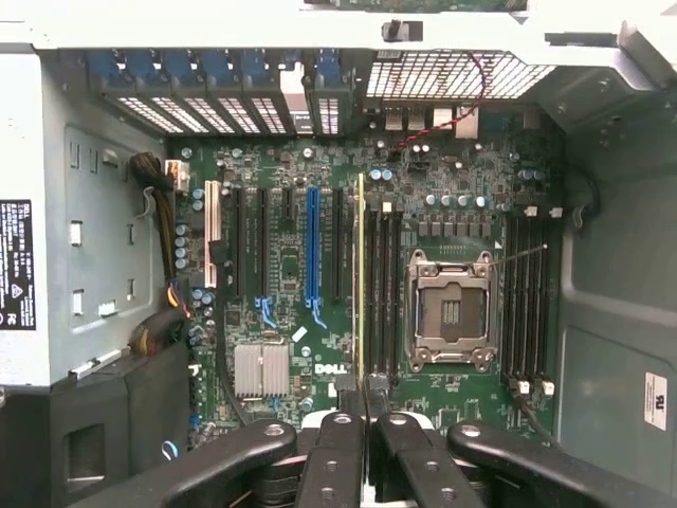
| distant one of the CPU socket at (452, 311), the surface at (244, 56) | the CPU socket at (452, 311) |
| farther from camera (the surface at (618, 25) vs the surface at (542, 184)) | the surface at (542, 184) |
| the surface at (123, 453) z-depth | 23.5 cm |
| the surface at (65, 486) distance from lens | 21.5 cm |
